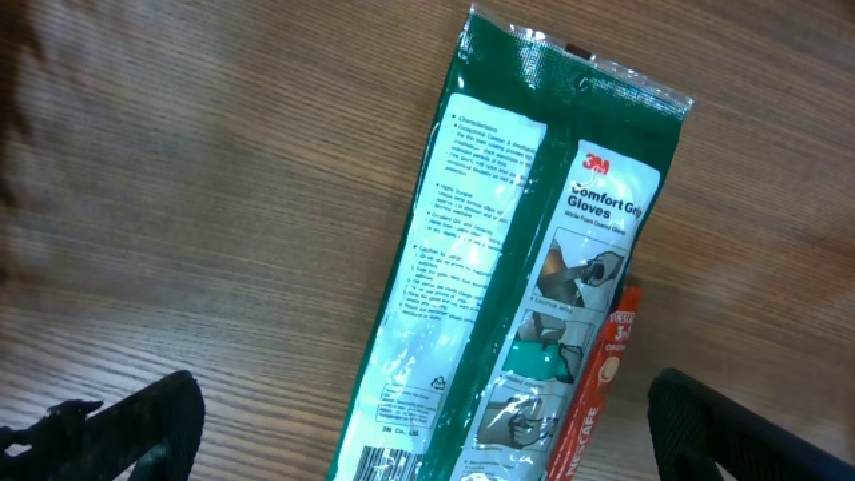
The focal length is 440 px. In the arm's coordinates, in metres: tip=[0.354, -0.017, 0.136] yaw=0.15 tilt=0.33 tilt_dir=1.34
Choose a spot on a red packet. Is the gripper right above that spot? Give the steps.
Red packet: pixel (607, 354)
Spot straight below the gripper: (395, 265)
Error right in the picture ≈ 0.123 m
Error up in the picture ≈ -0.055 m
Picture right, in the arm's axes = (cos(yaw), sin(yaw)) = (cos(0.15), sin(0.15)) = (0.989, 0.149)
Picture up, in the arm's axes = (-sin(yaw), cos(yaw)) = (-0.149, 0.989)
Move = error right · picture right + error up · picture up = 0.123 · (0.989, 0.149) + (-0.055) · (-0.149, 0.989) = (0.130, -0.036) m
New position = tip + move = (0.354, -0.017) + (0.130, -0.036) = (0.484, -0.053) m
Distance to move = √(0.130² + (-0.036)²) = 0.135 m
Lined up (within 0.02 m)? 0.135 ≥ 0.02, so no
